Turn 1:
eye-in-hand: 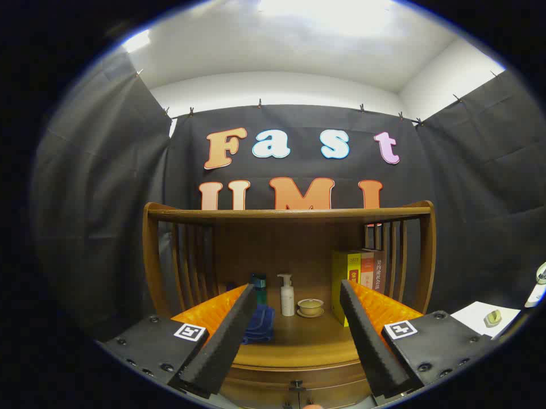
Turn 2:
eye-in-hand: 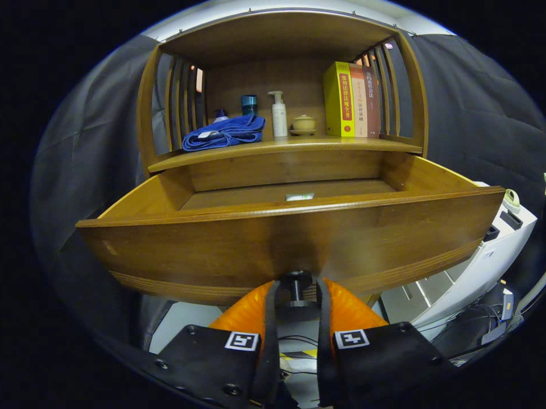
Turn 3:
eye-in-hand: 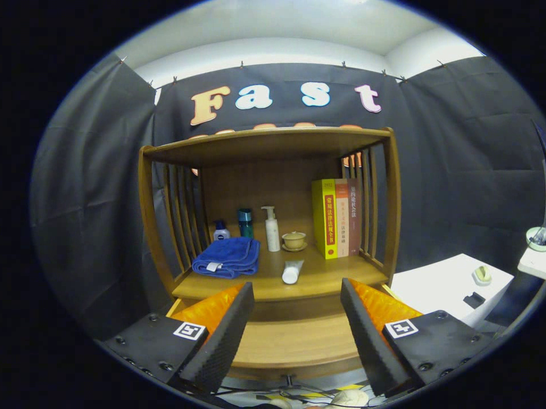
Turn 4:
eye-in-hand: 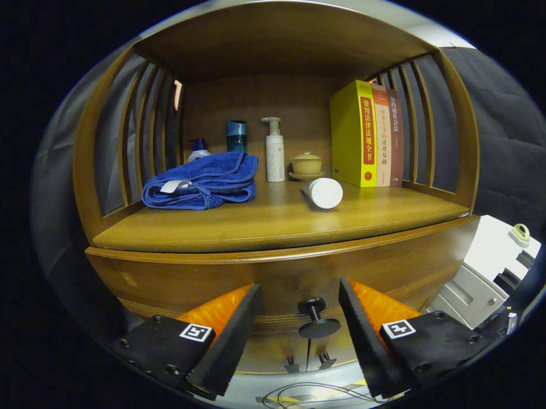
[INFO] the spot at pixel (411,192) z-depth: 29 centimeters.
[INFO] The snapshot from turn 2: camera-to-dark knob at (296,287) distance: 13 centimeters.
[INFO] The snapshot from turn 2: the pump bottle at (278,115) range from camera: 54 centimeters.
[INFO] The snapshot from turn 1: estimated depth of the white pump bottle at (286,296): 55 centimeters.
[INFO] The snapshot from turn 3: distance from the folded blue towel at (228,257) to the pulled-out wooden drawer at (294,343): 31 centimeters.
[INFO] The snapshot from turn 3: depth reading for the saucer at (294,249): 62 centimeters.
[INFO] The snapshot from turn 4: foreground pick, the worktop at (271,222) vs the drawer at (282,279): The drawer.
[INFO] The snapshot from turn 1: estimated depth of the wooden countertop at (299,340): 37 centimeters.
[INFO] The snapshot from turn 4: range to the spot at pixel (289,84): 42 centimeters.
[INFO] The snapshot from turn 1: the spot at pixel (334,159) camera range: 104 centimeters.
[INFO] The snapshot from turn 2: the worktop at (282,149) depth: 29 centimeters.
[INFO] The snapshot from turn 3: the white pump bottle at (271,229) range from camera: 66 centimeters.
